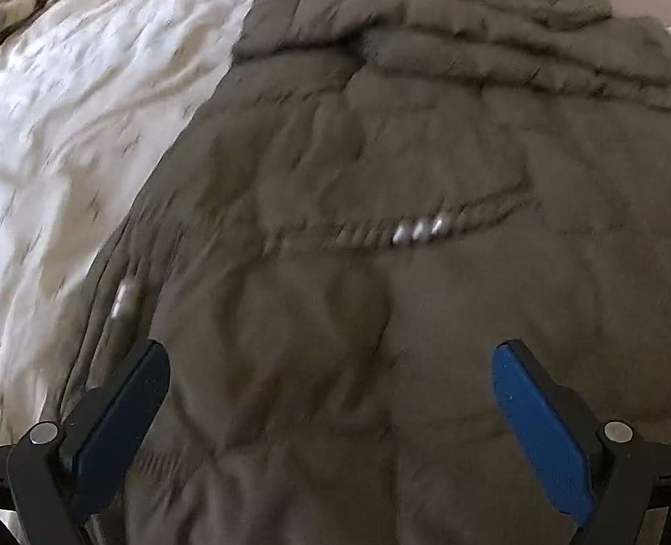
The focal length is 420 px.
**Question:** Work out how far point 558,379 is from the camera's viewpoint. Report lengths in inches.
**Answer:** Roughly 5.5 in.

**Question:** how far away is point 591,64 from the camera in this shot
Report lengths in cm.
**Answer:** Depth: 27.1 cm.

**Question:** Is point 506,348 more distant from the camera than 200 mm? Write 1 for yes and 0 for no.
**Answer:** 0

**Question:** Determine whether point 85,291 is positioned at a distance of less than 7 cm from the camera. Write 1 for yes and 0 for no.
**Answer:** 0

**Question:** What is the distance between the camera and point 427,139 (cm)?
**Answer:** It's roughly 22.5 cm from the lens.

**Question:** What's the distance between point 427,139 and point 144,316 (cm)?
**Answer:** Looks like 17.3 cm.

